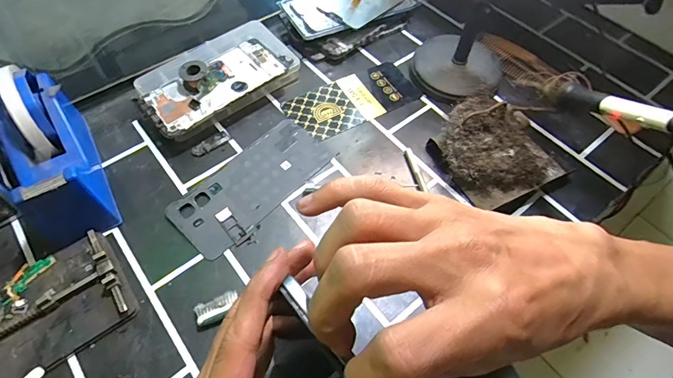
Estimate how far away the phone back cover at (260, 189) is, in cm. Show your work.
Opposite edges: (186, 238), (318, 140)
Actual span ≈ 16.6 cm
Span in the image = √((318 - 186)² + (238 - 140)²) = 164 px
Focal length ≈ 410 px
Distance from the camera = focal length · actual span / span in the image = 410 · 16.6 / 164 = 41.5 cm
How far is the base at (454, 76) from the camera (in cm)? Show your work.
Opposite edges: (409, 68), (501, 69)
Actual span ≈ 11.2 cm
Span in the image = √((501 - 409)² + (69 - 68)²) = 92 px
Distance from the camera = focal length · actual span / span in the image = 410 · 11.2 / 92 = 49.9 cm
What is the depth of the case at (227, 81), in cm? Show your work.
Opposite edges: (148, 118), (284, 44)
Actual span ≈ 17.9 cm
Span in the image = √((284 - 148)² + (118 - 44)²) = 155 px
Distance from the camera = focal length · actual span / span in the image = 410 · 17.9 / 155 = 47.3 cm
